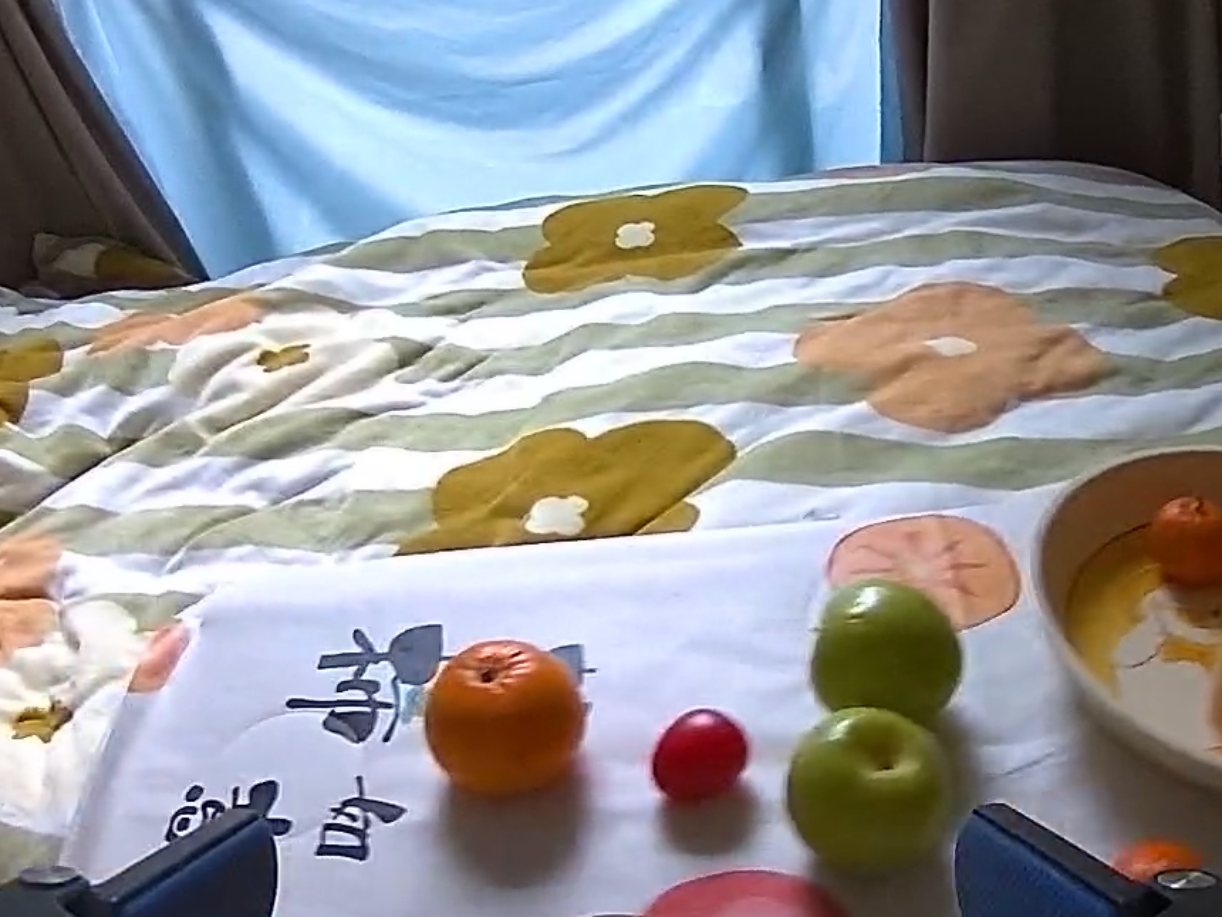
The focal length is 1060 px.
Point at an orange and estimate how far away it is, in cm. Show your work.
Location: (505, 714)
Opposite edges: (423, 729), (587, 708)
Apparent span = sqrt((587 - 423)**2 + (729 - 708)**2) = 165 px
Physical span ~ 5.8 cm
Depth = focal length * physical span / apparent span = 1060 * 5.8 / 165 = 37.3 cm
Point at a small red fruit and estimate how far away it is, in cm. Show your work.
Location: (701, 752)
Opposite edges: (650, 757), (749, 757)
Apparent span = 749 - 650 = 99 px
Physical span ~ 3.4 cm
Depth = focal length * physical span / apparent span = 1060 * 3.4 / 99 = 36.4 cm
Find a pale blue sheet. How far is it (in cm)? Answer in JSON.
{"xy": [478, 17], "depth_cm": 148.4}
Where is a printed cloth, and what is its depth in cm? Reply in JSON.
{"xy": [405, 617], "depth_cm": 47.1}
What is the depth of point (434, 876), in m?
0.356
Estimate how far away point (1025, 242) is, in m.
1.112
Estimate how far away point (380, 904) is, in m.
0.348
